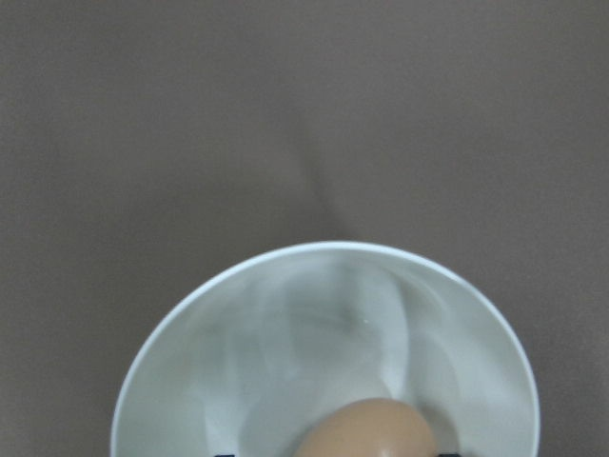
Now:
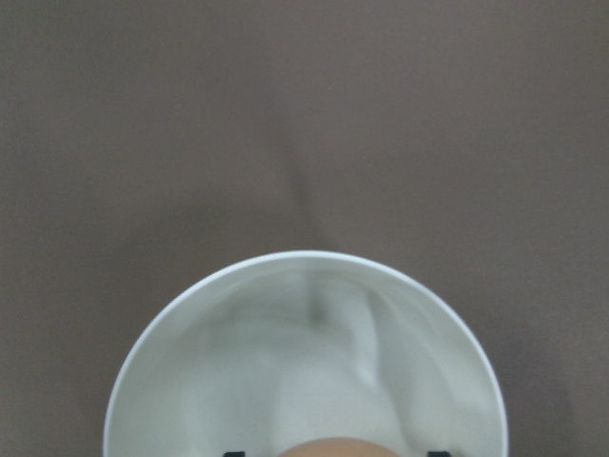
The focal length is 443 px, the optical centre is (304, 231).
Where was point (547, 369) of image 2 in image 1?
[579, 364]
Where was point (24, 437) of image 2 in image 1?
[25, 433]
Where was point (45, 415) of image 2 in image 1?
[47, 410]
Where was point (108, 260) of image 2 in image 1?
[113, 246]
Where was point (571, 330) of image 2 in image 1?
[604, 323]
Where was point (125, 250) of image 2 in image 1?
[131, 236]
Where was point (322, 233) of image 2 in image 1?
[340, 218]
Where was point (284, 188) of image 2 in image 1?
[300, 170]
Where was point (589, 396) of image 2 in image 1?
out of view
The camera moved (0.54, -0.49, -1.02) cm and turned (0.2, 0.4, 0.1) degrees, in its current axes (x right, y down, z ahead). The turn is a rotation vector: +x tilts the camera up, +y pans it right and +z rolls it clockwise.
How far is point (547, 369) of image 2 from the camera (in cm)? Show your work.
In image 1: (579, 364)
Lens distortion: small
With the camera's turn undone = (579, 364) rotated by (-0.2, -0.4, -0.1) degrees = (575, 365)
Disparity in x = 575 - 547 = 28 px
Pixels from centre = 575 - 304 = 271 px
Depth = (focal length × move right - pixels from centre × move ahead) / disparity = (443 × 0.54 - 271 × (-1.02)) / 28 = (239.22 - (-276.42)) / 28 = 515.64 / 28 = 18.4 cm
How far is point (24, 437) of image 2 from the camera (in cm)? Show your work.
In image 1: (25, 433)
Lens distortion: small
With the camera's turn undone = (25, 433) rotated by (-0.2, -0.4, -0.1) degrees = (21, 436)
Disparity in x = 21 - 24 = -3 px, too small to triangulate
Depth by eye ≈ 17.7 cm
